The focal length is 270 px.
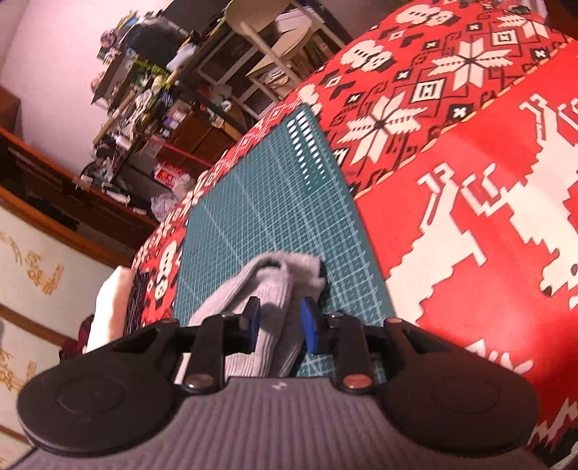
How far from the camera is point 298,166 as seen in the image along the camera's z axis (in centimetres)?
29.5

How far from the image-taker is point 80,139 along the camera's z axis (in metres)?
1.898

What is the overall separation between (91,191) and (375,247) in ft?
7.684

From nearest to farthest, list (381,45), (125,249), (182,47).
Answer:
(381,45), (182,47), (125,249)

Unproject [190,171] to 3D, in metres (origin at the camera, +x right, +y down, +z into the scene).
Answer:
(-0.697, -0.525, 2.007)

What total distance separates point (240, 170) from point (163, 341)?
1.216 feet

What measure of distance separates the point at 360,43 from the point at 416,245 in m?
0.373

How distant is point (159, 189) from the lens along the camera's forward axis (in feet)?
8.038

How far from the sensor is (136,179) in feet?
7.787

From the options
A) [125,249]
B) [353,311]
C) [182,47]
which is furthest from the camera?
[125,249]

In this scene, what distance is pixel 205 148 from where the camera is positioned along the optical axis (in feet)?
6.116

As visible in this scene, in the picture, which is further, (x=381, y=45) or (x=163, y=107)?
(x=163, y=107)

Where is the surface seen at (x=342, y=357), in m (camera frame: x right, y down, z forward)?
(0.017, 0.031, 0.064)

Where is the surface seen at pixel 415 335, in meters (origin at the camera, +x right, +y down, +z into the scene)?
(0.043, 0.031, 0.072)

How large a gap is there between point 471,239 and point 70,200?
318.0cm

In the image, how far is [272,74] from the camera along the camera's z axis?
157.1cm

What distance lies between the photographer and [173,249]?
487 mm

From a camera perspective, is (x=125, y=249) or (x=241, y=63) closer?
(x=241, y=63)

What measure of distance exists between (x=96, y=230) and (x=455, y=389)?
3374 millimetres

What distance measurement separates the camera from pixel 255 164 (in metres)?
0.385

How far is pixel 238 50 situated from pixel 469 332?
2.025m

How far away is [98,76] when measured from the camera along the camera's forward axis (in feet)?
4.958

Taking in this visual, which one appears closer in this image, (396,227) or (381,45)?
(396,227)
